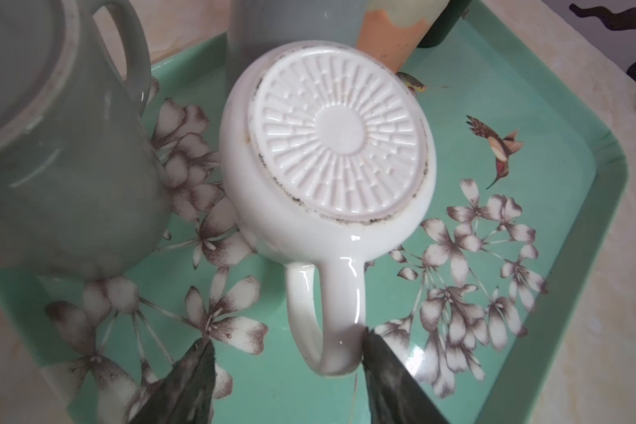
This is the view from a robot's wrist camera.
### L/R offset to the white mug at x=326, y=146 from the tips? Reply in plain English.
16 mm to the right.

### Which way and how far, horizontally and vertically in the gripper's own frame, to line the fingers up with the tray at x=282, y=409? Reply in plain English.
You'd move 2 mm to the left and 76 mm down.

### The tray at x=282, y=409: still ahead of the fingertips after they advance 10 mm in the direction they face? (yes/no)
yes

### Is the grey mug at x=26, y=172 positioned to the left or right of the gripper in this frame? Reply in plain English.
Left, no doubt.

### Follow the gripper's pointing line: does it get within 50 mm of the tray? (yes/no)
no

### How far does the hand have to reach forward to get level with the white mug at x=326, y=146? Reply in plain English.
41 mm or so.

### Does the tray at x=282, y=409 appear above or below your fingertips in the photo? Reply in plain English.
In the photo, the tray at x=282, y=409 is below the fingertips.

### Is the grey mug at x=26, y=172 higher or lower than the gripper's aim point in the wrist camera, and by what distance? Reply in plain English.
Move 65 mm up.

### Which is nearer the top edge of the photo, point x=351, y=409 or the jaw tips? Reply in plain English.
The jaw tips are closer to the top edge than point x=351, y=409.

